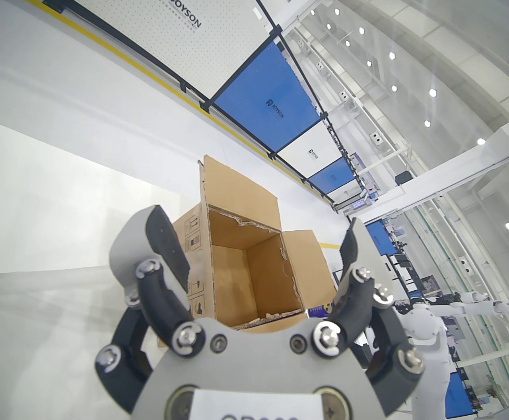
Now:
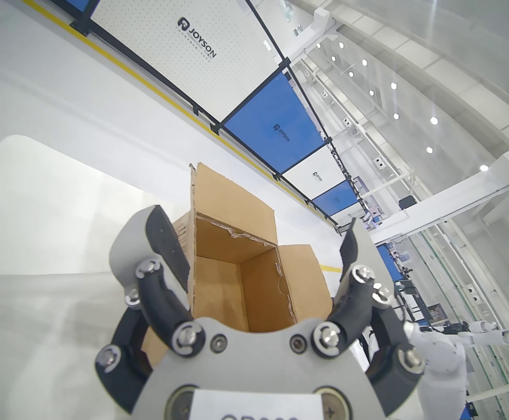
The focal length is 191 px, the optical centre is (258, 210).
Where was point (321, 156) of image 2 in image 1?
[316, 133]
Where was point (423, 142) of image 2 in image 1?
[421, 116]
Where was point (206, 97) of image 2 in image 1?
[194, 71]
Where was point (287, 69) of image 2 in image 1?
[279, 38]
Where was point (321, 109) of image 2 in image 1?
[317, 83]
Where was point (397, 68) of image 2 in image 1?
[395, 36]
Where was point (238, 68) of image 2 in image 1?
[226, 38]
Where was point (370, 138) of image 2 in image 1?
[367, 112]
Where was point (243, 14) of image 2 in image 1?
out of view
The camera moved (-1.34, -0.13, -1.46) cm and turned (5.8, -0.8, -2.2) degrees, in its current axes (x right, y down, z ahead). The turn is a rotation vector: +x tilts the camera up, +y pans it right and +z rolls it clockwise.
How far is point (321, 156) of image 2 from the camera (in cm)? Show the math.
Match in image 1: (316, 133)
Lens distortion: small
Without the rotation = (316, 133) rotated by (-5.8, 0.8, 2.2) degrees = (319, 157)
Disparity in x = 319 - 321 = -2 px, too small to triangulate
Estimated depth ≈ 326.8 cm
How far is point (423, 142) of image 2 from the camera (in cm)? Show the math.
Match in image 1: (421, 116)
Lens distortion: too large to triangulate
Estimated depth ≈ 517.5 cm
